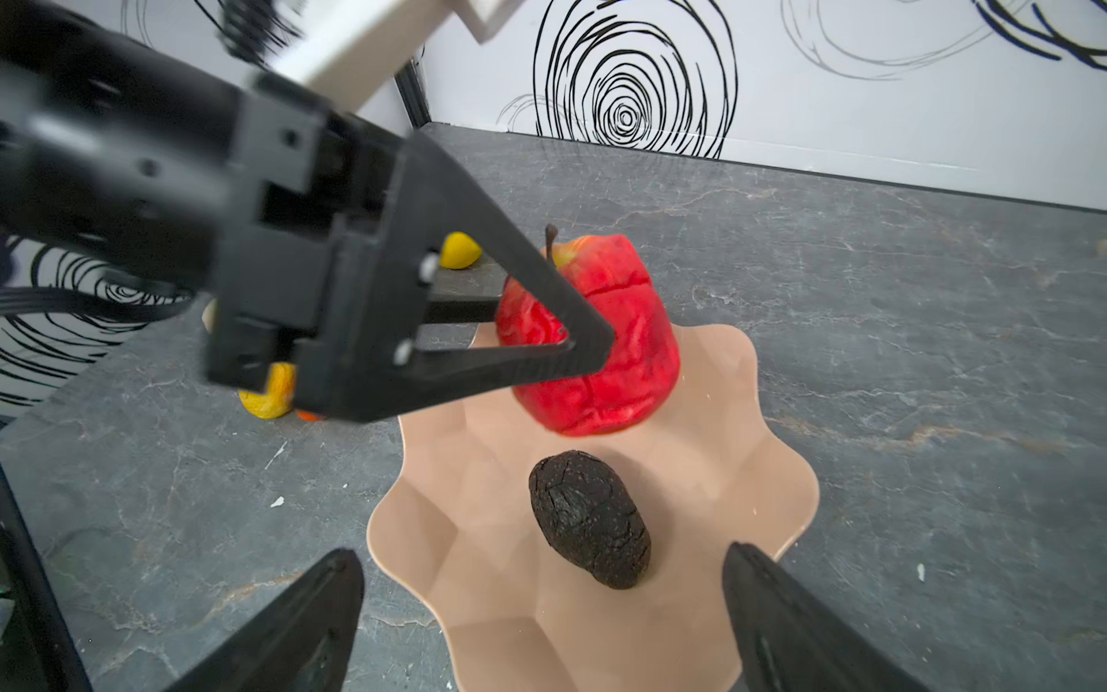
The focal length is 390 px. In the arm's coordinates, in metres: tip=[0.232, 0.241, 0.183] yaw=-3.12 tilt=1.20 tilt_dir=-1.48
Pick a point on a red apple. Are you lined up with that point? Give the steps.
Red apple: at (622, 360)
Going straight down, the gripper lands at: (584, 640)
Gap right in the image ≈ 0.030 m
Gap up in the image ≈ 0.060 m
Image right, in the arm's axes = (cos(yaw), sin(yaw)) = (cos(-3.12), sin(-3.12)) = (-1.000, -0.022)
Image up, in the arm's axes = (-sin(yaw), cos(yaw)) = (0.022, -1.000)
Move = gap right × image right + gap up × image up = 0.030 × (-1.000, -0.022) + 0.060 × (0.022, -1.000) = (-0.029, -0.061) m
Target = tip + move = (0.232, 0.241) + (-0.029, -0.061) = (0.203, 0.180) m
Length of the move = √((-0.029)² + (-0.061)²) = 0.068 m
Lined up (within 0.02 m)? 0.068 ≥ 0.02, so no
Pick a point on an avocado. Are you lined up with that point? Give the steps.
Avocado: at (590, 518)
Going straight down, the gripper lands at: (584, 640)
Gap right in the image ≈ 0.009 m
Gap up in the image ≈ 0.048 m
Image right, in the arm's axes = (cos(yaw), sin(yaw)) = (cos(-3.12), sin(-3.12)) = (-1.000, -0.022)
Image up, in the arm's axes = (-sin(yaw), cos(yaw)) = (0.022, -1.000)
Move = gap right × image right + gap up × image up = 0.009 × (-1.000, -0.022) + 0.048 × (0.022, -1.000) = (-0.008, -0.048) m
Target = tip + move = (0.232, 0.241) + (-0.008, -0.048) = (0.224, 0.193) m
Length of the move = √((-0.008)² + (-0.048)²) = 0.049 m
Lined up (within 0.02 m)? 0.049 ≥ 0.02, so no
